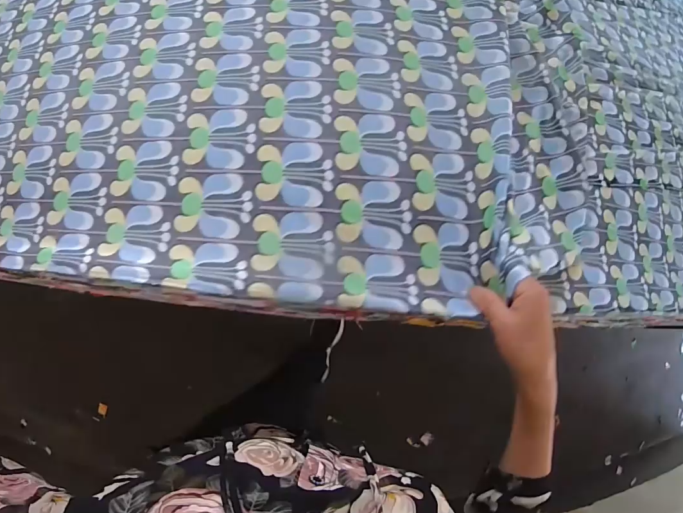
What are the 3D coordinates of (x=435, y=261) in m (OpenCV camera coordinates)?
(0.094, 0.005, 0.385)

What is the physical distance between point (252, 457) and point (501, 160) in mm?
365

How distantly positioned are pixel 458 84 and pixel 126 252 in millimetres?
413

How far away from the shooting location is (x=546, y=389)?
0.318 m

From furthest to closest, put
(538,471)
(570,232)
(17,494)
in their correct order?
1. (570,232)
2. (538,471)
3. (17,494)

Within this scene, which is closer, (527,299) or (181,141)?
(527,299)

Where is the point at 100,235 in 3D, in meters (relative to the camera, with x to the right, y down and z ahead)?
(-0.243, -0.022, 0.347)

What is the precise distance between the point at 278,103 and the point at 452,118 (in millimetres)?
194

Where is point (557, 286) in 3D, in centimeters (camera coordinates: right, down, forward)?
(24.8, 3.4, 39.9)

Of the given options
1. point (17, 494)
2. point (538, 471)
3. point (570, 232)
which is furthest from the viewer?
point (570, 232)

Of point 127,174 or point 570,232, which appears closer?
point 127,174

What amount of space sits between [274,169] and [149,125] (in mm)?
149

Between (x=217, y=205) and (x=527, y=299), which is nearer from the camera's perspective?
(x=527, y=299)

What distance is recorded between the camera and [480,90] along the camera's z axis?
42.0 centimetres

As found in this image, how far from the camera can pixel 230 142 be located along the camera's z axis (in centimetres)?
37.9

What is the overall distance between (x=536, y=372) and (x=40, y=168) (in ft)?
1.850

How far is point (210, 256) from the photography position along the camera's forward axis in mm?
353

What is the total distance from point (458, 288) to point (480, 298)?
0.027 metres

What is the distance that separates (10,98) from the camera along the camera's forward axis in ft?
1.152

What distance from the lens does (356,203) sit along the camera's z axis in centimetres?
38.6

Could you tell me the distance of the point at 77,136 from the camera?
361mm

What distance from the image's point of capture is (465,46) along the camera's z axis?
427 millimetres

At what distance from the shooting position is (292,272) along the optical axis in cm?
36.1
